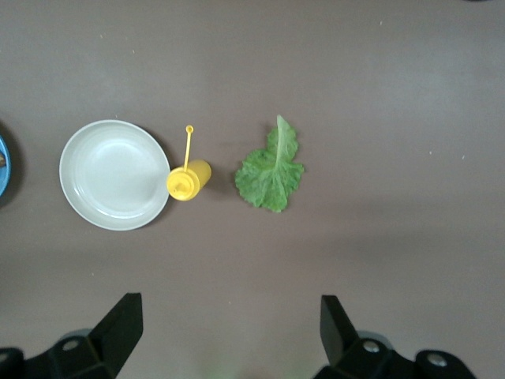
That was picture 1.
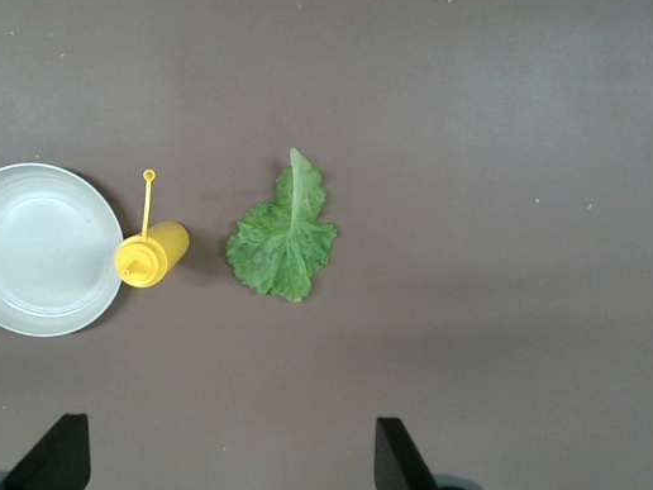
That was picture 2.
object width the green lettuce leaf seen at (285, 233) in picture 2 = 10.7 cm
